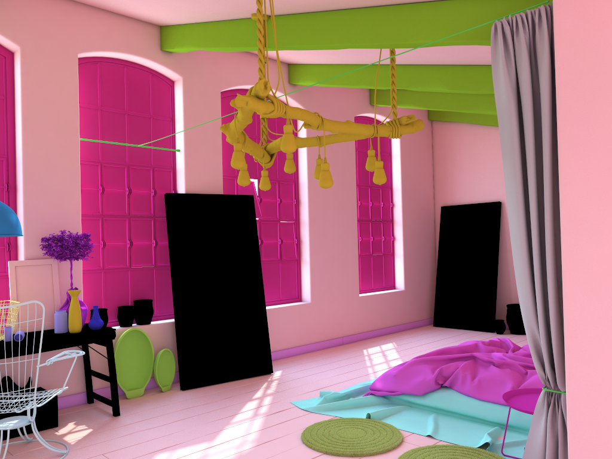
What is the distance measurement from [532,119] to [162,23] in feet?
15.0

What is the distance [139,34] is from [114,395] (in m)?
3.88

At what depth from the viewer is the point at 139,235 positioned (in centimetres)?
611

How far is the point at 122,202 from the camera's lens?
5984 mm

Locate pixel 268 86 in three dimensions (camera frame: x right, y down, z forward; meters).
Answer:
(-0.22, -0.86, 3.06)

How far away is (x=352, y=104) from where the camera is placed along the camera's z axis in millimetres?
8485

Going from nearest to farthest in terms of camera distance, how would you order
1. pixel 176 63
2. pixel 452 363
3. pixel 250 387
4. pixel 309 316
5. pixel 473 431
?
pixel 473 431
pixel 452 363
pixel 250 387
pixel 176 63
pixel 309 316

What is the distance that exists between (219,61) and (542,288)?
519 centimetres

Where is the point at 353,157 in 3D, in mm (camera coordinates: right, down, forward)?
(759, -1249, 8469)

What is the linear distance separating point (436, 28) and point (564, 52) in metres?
1.09

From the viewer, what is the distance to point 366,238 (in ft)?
29.3

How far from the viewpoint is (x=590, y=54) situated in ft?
8.35

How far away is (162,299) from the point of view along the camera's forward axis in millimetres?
6294

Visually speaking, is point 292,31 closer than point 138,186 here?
Yes

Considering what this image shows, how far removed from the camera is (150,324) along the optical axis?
5.95 meters

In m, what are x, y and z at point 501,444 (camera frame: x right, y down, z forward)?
(1.46, 1.57, 3.97)

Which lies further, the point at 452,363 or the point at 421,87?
the point at 421,87

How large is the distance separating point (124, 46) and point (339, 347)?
4.97 meters

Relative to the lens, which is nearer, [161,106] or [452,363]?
[452,363]

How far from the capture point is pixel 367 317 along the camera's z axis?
339 inches

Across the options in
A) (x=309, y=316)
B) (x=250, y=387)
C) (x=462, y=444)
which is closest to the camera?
(x=462, y=444)

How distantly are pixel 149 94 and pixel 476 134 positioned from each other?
5.84 metres

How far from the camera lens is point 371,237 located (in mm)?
9048
